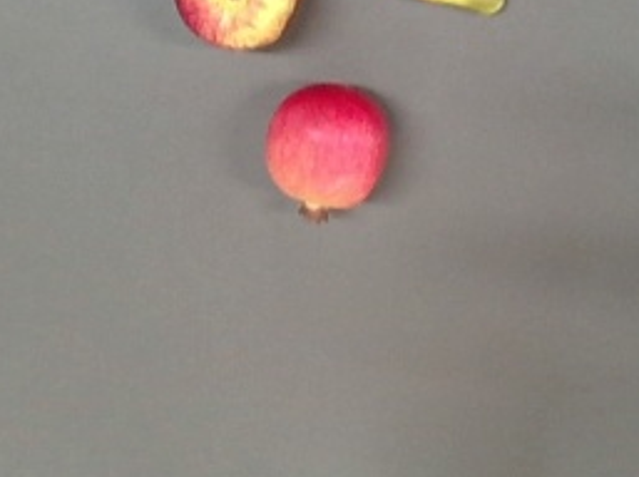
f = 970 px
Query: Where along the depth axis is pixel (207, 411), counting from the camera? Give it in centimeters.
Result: 71.4
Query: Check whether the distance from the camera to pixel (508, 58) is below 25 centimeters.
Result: No.
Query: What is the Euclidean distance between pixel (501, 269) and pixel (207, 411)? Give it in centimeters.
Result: 23.7
